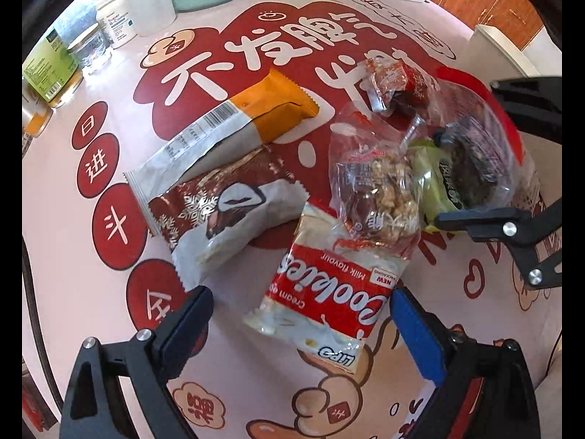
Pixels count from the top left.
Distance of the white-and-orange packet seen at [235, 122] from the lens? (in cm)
The estimated depth of the white-and-orange packet seen at [235, 122] from the camera is 11.9 cm.
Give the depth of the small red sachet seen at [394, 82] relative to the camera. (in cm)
The small red sachet seen at [394, 82] appears at a camera distance of 13.0 cm.
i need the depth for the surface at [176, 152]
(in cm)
In this image, the depth of the surface at [176, 152] is roughly 11.4 cm.
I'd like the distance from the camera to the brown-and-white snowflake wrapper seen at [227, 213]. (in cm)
Relative to the camera, the brown-and-white snowflake wrapper seen at [227, 213] sits at a depth of 10.6 cm.
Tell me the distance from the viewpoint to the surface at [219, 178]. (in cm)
In this image, the depth of the surface at [219, 178] is roughly 11.2 cm.
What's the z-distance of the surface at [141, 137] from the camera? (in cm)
The surface at [141, 137] appears at a camera distance of 13.6 cm.
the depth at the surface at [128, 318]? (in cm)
Looking through the camera, the surface at [128, 318] is about 10.6 cm away.
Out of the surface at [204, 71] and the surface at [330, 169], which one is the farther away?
From the camera's viewpoint, the farther of the surface at [204, 71] and the surface at [330, 169] is the surface at [204, 71].
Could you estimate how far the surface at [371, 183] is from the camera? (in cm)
The z-distance from the camera to the surface at [371, 183] is 10.7 cm.
